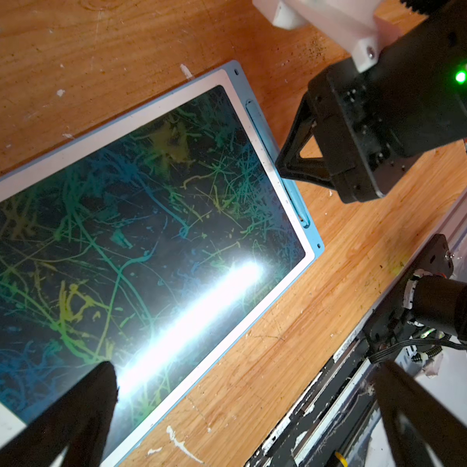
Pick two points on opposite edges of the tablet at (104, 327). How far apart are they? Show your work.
Real span ≈ 19.3 cm
Endpoints: (23, 166), (154, 424)
Span in the image = √((154 − 23)² + (424 − 166)²) = 289 px
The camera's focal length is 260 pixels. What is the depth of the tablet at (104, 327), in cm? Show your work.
Depth = focal length × real span ÷ span in the image = 260 × 19.3 ÷ 289 = 17.4 cm
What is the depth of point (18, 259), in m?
0.158
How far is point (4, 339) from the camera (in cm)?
15.6
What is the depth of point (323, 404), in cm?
29.7
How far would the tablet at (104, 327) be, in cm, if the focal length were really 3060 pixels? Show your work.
Depth = focal length × real span ÷ span in the image = 3060 × 19.3 ÷ 289 = 204.4 cm
